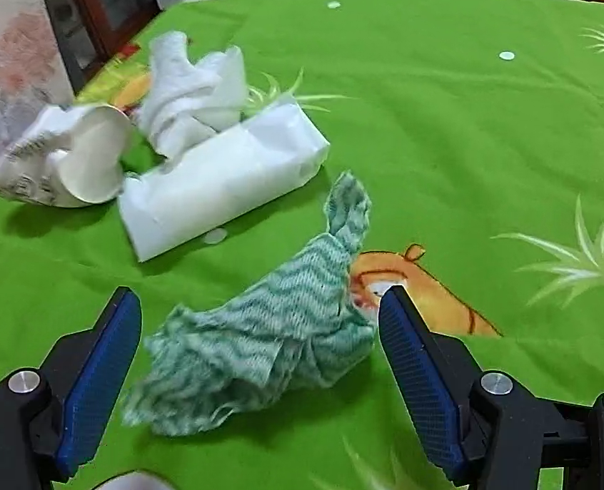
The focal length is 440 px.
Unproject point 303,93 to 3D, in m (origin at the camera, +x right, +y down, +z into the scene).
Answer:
(0.001, -0.086, 0.243)

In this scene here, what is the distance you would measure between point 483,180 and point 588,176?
0.054 meters

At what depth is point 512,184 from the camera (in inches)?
6.99

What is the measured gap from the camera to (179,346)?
129 millimetres

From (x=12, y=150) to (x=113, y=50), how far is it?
1850 millimetres

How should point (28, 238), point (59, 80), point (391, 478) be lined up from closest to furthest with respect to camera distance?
point (391, 478)
point (28, 238)
point (59, 80)

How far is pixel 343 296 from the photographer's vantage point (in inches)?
5.05

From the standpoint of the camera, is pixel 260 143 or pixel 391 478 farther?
pixel 260 143

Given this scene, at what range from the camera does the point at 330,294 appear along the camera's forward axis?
0.125 m

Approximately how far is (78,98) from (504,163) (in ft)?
0.982

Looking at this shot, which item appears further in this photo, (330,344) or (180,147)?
(180,147)

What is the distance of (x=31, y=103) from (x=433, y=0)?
558mm

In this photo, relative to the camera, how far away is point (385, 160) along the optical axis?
0.657 feet

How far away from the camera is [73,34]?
1610 millimetres

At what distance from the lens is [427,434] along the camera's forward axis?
0.084 metres

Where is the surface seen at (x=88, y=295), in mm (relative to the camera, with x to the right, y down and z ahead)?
(-93, 25, 179)

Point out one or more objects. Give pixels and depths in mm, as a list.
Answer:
- crumpled paper cup (75, 164): 190 mm
- green tablecloth (541, 115): 200 mm
- folded napkin (227, 174): 180 mm
- green striped cloth (275, 329): 122 mm
- white tissue (190, 100): 193 mm

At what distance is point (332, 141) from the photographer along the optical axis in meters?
0.214
